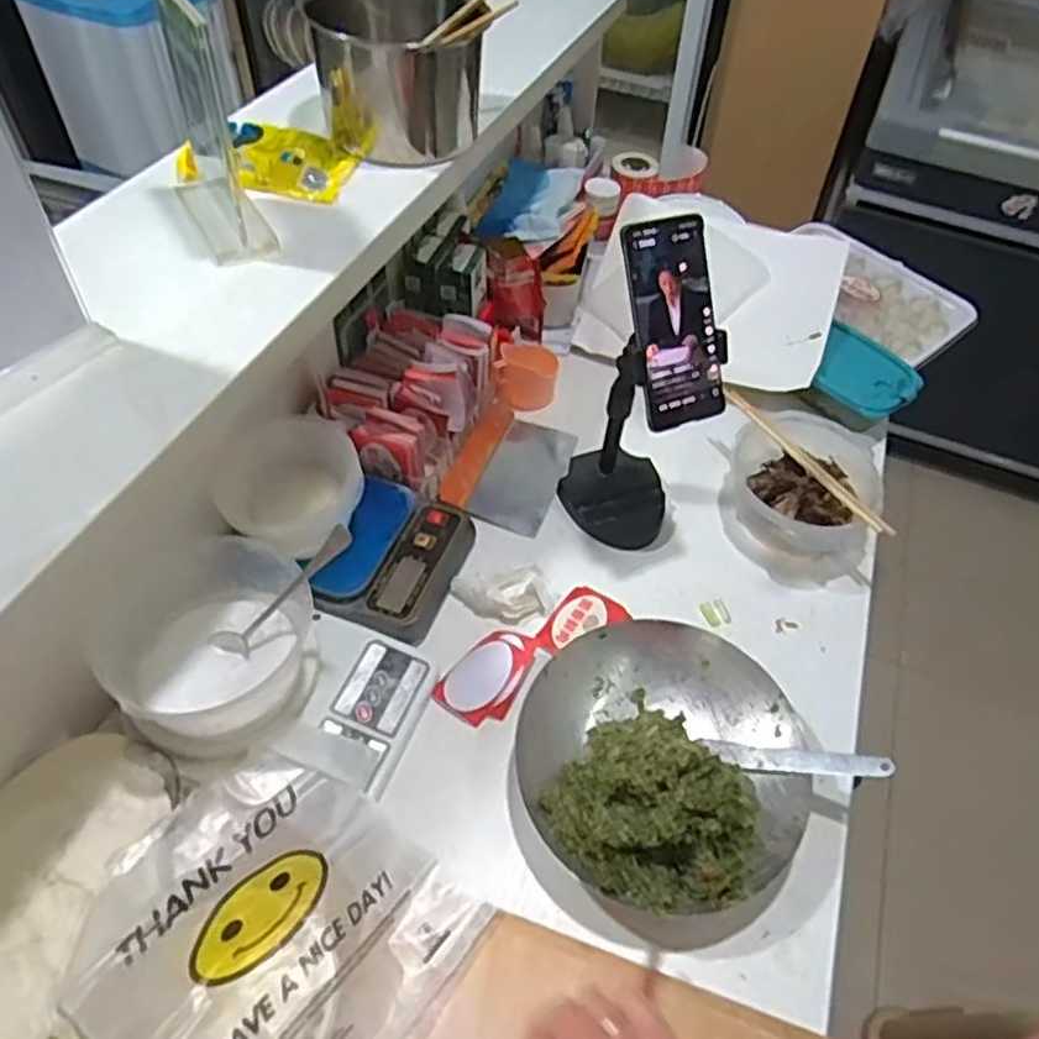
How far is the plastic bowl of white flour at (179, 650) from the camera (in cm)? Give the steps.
Opposite edges: (87, 653), (317, 652)
True size across the line of sight ≈ 17.2 cm
Apparent size = sqrt((317 - 87)^2 + (653 - 652)^2) = 230 px
Focal length ≈ 790 px
Distance = focal length * true size / apparent size = 790 * 17.2 / 230 = 59.1 cm
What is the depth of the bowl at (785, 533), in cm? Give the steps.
Opposite edges: (804, 410), (804, 586)
True size across the line of sight ≈ 17.9 cm
Apparent size = 586 - 410 = 176 px
Distance = focal length * true size / apparent size = 790 * 17.9 / 176 = 80.3 cm
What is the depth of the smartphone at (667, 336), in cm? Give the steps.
Opposite edges: (659, 219), (693, 422)
True size across the line of sight ≈ 16.4 cm
Apparent size = sqrt((693 - 659)^2 + (422 - 219)^2) = 206 px
Distance = focal length * true size / apparent size = 790 * 16.4 / 206 = 62.9 cm
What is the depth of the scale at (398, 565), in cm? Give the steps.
Opposite edges: (434, 501), (366, 628)
True size across the line of sight ≈ 13.2 cm
Apparent size = sqrt((434 - 366)^2 + (628 - 501)^2) = 144 px
Distance = focal length * true size / apparent size = 790 * 13.2 / 144 = 72.4 cm
